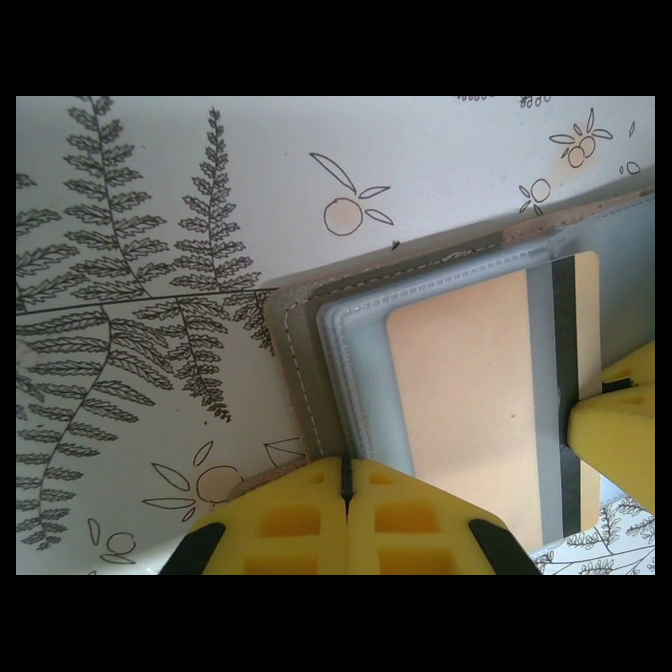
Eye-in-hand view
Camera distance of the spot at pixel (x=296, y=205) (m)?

The depth is 0.079 metres.

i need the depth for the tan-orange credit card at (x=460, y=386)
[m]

0.094 metres.

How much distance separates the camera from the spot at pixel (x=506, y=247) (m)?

Its depth is about 0.091 metres.

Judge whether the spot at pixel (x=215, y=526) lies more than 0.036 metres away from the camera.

yep

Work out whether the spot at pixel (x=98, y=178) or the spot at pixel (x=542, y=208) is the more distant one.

Farther: the spot at pixel (x=542, y=208)

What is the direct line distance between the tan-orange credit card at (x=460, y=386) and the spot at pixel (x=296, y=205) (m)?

About 0.056 metres apart.

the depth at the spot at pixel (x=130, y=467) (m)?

0.082 metres or so.

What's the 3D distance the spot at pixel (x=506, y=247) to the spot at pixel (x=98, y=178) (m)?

That's roughly 0.085 metres.

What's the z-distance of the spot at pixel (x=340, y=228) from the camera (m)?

About 0.083 metres.

